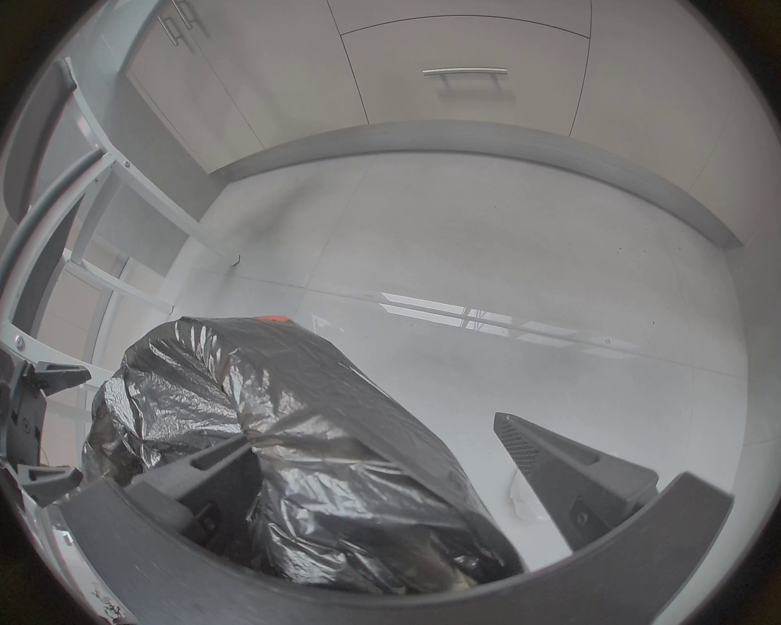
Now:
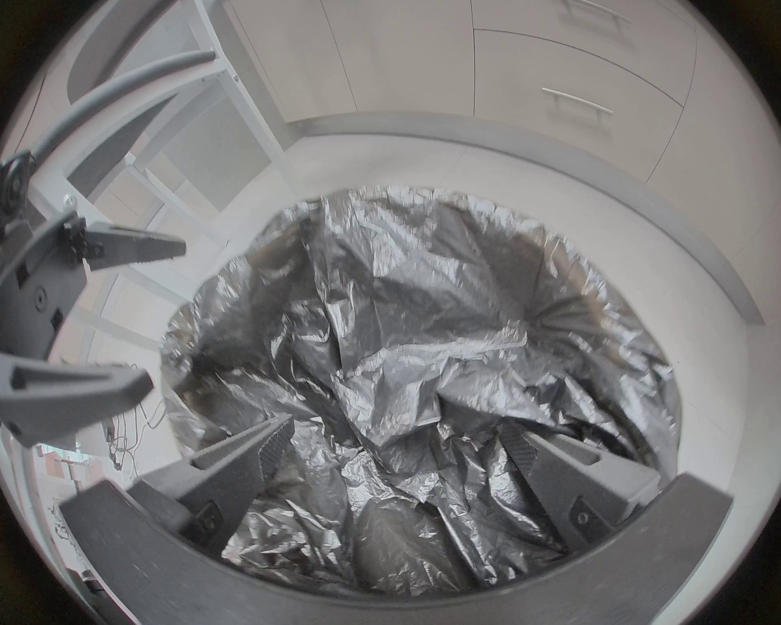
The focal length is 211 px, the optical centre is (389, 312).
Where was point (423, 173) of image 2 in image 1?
[333, 196]
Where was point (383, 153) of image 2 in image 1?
[297, 184]
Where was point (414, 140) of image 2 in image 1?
[325, 162]
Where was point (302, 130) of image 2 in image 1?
[226, 176]
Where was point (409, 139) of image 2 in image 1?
[320, 163]
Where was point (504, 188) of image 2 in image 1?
[415, 188]
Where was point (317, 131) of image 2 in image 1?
[239, 175]
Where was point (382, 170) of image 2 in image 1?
[296, 202]
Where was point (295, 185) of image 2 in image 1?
[211, 244]
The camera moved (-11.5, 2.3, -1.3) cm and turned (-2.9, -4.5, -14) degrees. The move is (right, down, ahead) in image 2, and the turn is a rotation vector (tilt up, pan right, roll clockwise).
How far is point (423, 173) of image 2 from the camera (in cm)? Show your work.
In image 1: (333, 196)
Lens distortion: too large to triangulate
Estimated depth: about 49.2 cm
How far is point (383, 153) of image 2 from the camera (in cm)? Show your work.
In image 1: (297, 184)
Lens distortion: too large to triangulate
Estimated depth: about 56.6 cm
